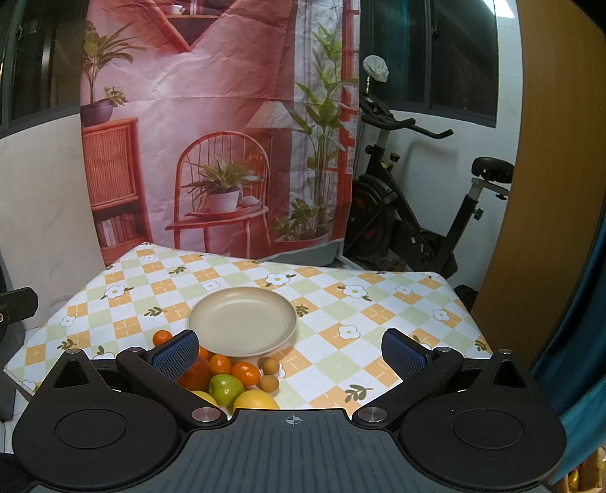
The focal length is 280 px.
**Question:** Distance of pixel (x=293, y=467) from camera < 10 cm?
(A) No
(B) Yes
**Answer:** B

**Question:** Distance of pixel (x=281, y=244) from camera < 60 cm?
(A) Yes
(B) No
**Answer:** B

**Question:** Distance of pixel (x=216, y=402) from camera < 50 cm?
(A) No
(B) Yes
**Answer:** B

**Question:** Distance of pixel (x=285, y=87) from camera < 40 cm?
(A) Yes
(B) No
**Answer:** B

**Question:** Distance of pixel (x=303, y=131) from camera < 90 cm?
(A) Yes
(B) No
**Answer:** B

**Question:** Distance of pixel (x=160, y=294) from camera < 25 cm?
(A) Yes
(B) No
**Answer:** B

